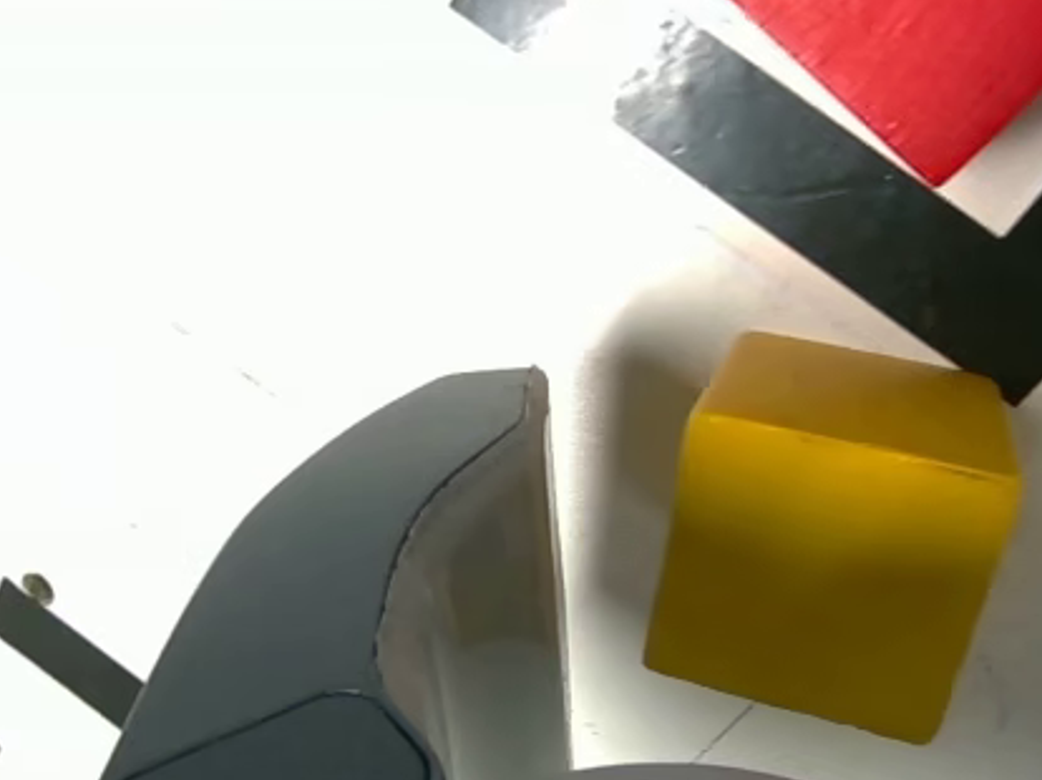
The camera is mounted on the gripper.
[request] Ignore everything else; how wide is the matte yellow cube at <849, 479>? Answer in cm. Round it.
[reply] The matte yellow cube at <849, 479>: about 4 cm.
